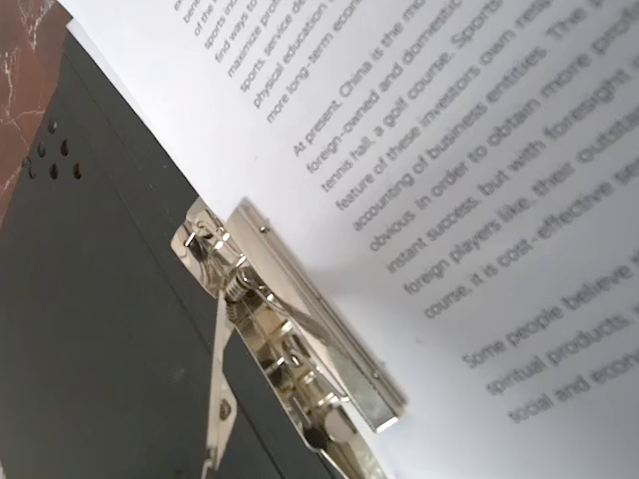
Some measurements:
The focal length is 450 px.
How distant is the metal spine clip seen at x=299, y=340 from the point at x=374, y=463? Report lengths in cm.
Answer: Approximately 3.5 cm.
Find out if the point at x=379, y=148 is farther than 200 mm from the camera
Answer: No.
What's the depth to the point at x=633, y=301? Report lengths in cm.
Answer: Approximately 10.2 cm.
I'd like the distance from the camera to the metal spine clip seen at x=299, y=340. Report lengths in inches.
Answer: Approximately 5.4 in.
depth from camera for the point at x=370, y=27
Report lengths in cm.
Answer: Approximately 11.6 cm.
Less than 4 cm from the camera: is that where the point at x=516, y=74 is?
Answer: No.
